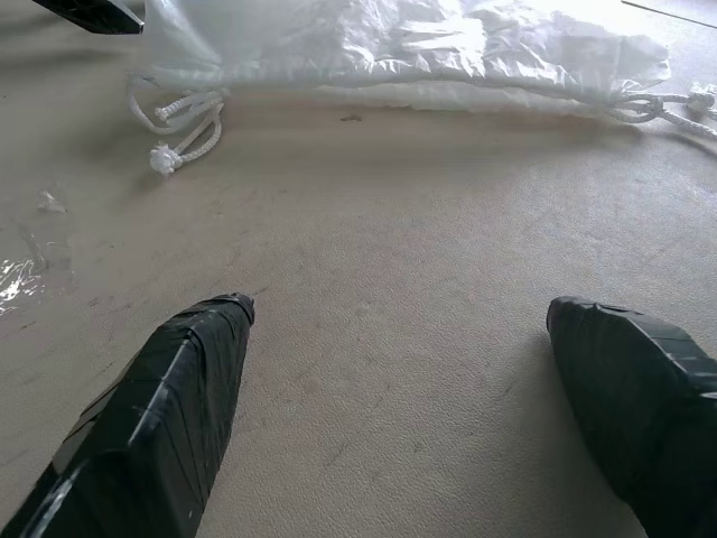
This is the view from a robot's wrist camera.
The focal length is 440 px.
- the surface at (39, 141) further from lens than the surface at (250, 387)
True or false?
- true
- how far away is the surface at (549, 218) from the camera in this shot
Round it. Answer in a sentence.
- The picture puts the surface at (549, 218) at a depth of 5 inches.
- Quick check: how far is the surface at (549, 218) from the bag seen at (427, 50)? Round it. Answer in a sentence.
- The straight-line distance between the surface at (549, 218) and the bag seen at (427, 50) is 3 inches.
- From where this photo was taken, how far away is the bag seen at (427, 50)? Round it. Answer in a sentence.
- From the viewpoint of this photo, the bag seen at (427, 50) is 6 inches away.
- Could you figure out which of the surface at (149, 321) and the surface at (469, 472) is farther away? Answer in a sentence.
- Depth comparison of the surface at (149, 321) and the surface at (469, 472): the farther is the surface at (149, 321).
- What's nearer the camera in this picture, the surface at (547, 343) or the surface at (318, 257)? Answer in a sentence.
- Of the surface at (547, 343) and the surface at (318, 257), the shallower in depth is the surface at (547, 343).
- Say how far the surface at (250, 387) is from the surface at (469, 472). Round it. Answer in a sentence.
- The actual distance between the surface at (250, 387) and the surface at (469, 472) is close to 2 inches.
